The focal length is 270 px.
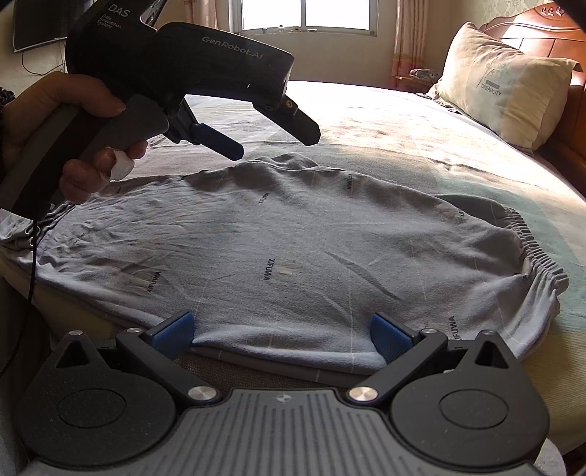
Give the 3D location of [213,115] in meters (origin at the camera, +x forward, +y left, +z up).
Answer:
(0.585, 0.172, 0.329)

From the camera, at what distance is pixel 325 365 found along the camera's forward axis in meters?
0.124

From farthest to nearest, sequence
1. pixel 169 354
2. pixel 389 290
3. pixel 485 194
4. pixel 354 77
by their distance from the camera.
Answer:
pixel 354 77 > pixel 485 194 > pixel 389 290 > pixel 169 354

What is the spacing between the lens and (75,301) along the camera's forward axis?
0.159 metres

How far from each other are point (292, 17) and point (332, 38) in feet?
1.595

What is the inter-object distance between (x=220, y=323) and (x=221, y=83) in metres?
0.131

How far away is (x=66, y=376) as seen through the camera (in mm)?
49

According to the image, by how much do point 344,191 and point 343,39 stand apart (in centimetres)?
252.2

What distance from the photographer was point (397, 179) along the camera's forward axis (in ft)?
0.945

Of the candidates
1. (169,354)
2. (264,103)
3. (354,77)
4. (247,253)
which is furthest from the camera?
(354,77)

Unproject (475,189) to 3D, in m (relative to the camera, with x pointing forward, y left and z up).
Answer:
(0.273, -0.238, 0.077)

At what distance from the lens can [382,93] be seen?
992mm

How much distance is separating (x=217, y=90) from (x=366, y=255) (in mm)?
141

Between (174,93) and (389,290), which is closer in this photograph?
(174,93)

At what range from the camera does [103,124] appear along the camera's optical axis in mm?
101

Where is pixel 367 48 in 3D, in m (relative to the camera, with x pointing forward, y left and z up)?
(1.868, -0.751, 1.834)

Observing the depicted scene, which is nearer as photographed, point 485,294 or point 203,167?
point 485,294

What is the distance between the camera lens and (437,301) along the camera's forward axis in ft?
0.495

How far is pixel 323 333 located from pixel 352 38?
8.779ft

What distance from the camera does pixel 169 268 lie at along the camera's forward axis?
0.182 meters

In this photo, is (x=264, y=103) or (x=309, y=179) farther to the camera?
(x=309, y=179)

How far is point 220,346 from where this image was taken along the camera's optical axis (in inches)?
5.35

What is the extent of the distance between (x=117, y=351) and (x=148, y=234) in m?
0.157
